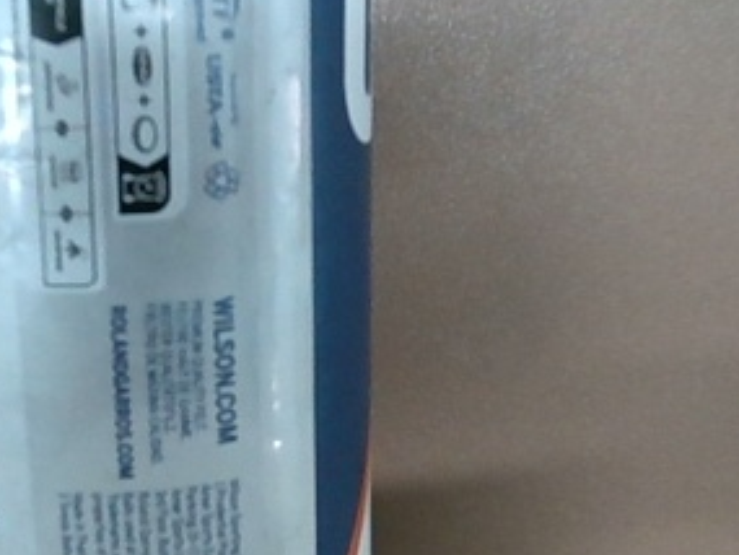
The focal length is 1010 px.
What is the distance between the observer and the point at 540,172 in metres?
0.198

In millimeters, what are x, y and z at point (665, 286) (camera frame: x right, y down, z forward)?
(59, 2, 205)

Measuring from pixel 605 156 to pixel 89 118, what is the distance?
0.113 meters

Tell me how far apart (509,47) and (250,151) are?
84 millimetres

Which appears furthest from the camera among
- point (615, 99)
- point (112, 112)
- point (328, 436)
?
point (615, 99)

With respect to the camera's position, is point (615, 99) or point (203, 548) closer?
point (203, 548)

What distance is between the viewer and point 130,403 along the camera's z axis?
4.98 inches

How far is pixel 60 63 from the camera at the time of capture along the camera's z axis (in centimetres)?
11.7

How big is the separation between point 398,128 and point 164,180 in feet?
0.263

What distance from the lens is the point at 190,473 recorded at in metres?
0.130

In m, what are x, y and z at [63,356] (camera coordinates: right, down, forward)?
(-0.039, 0.010, 0.125)

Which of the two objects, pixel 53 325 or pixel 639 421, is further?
pixel 639 421

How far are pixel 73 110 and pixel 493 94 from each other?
9.7 cm

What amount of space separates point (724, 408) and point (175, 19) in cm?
14.6

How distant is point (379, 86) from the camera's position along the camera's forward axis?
0.192 metres

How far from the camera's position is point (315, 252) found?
0.135m

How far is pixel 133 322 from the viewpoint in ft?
0.409

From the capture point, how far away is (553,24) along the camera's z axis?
19.3cm

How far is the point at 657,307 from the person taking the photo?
0.206 meters

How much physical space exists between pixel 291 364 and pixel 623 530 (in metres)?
0.113

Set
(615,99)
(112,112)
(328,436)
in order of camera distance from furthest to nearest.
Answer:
1. (615,99)
2. (328,436)
3. (112,112)

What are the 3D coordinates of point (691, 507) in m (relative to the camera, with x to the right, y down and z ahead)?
(0.068, 0.049, 0.216)
